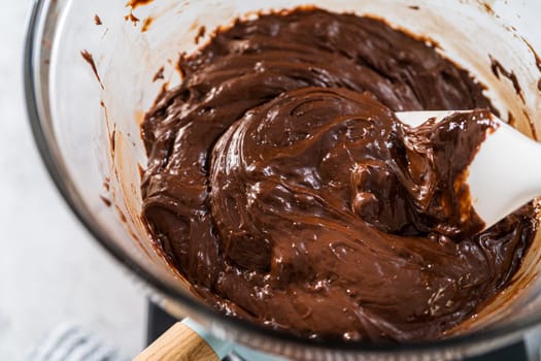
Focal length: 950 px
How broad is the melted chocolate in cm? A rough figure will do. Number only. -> 16
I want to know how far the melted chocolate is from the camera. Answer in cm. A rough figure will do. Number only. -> 40
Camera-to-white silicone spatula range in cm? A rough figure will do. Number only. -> 39
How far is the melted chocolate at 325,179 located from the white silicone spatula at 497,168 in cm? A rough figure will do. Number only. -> 7
